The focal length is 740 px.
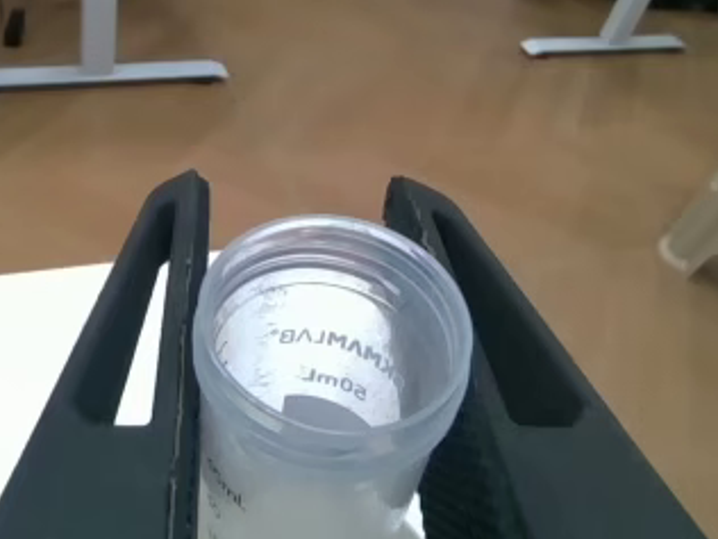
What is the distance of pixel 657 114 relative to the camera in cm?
202.5

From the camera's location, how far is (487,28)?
2.15 m

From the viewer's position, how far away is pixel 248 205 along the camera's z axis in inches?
54.62

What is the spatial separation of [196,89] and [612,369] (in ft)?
3.28

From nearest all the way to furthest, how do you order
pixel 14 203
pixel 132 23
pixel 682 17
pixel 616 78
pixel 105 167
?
pixel 14 203
pixel 105 167
pixel 132 23
pixel 616 78
pixel 682 17

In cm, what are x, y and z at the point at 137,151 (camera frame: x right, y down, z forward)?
(-44.0, -23.4, 140.8)

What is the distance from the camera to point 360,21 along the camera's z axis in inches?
78.70

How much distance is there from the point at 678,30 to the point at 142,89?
1.76 metres

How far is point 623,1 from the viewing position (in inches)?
82.92

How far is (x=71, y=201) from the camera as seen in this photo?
4.160 feet

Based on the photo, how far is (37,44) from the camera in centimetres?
157.6

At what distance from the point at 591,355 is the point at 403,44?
1009mm

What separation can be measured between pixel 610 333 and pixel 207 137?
849mm

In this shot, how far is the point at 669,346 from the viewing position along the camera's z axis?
1421 millimetres

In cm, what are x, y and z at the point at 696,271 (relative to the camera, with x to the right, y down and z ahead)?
(66.2, 0.2, 159.4)

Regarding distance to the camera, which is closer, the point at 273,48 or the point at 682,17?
the point at 273,48

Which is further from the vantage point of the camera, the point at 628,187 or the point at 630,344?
the point at 628,187
